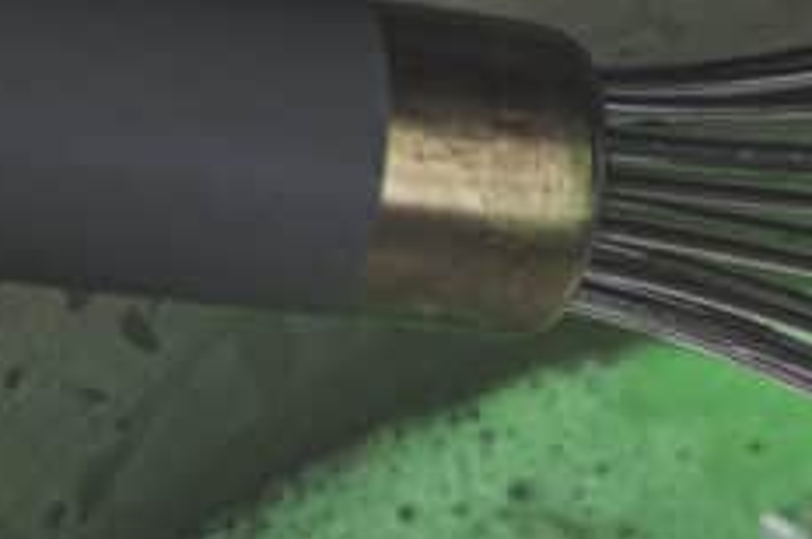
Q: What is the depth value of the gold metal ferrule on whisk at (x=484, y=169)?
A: 0.46 meters
